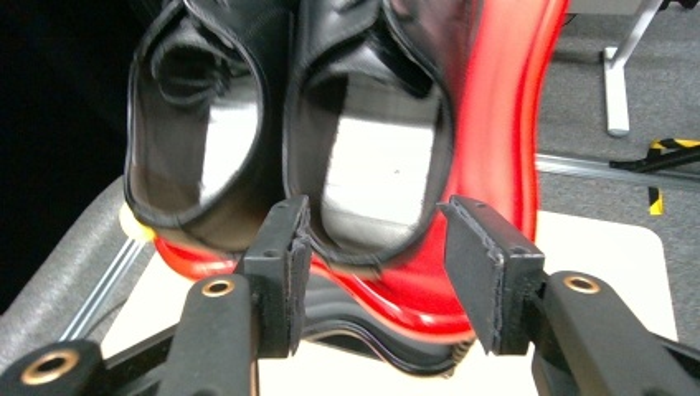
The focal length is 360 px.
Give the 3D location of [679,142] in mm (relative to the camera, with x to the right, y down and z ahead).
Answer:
(1333, -222, 1440)

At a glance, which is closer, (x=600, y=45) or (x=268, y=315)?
(x=268, y=315)

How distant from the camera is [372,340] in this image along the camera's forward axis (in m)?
0.419

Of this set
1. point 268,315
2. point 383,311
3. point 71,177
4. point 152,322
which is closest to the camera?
point 268,315

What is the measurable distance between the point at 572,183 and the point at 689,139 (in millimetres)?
544

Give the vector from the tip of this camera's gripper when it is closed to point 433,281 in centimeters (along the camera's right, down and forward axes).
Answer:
(4.2, 4.4, 10.5)

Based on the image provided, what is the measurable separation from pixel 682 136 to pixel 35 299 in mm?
2659

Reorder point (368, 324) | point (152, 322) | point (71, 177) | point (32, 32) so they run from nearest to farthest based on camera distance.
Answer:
point (368, 324), point (152, 322), point (32, 32), point (71, 177)

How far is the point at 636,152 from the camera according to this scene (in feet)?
4.763

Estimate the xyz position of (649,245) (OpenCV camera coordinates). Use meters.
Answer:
(0.441, 0.070, 0.523)

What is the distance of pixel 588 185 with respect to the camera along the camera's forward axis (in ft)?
4.540

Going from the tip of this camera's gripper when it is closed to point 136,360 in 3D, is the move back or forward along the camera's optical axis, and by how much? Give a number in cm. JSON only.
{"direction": "back", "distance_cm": 5.0}

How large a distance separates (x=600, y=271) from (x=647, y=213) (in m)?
1.068

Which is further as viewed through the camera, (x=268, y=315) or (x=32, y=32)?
(x=32, y=32)

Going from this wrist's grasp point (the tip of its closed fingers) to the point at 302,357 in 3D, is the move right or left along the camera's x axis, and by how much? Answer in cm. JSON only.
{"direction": "left", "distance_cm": 7.6}

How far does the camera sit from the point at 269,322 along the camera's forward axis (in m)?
0.076

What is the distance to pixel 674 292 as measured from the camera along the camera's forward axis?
3.768 feet

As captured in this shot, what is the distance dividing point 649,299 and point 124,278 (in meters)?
1.610

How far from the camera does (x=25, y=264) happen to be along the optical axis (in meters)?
1.370

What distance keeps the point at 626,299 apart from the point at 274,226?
1.924 ft

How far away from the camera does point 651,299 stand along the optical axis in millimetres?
486

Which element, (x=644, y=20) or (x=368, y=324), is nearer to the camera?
(x=368, y=324)

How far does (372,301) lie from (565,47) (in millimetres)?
2095

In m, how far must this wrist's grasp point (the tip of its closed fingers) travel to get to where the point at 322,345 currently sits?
0.461

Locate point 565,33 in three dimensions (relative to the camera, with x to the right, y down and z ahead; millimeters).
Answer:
(1125, -854, 1854)

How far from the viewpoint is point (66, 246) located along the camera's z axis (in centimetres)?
149.2

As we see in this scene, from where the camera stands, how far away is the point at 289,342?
7.7 centimetres
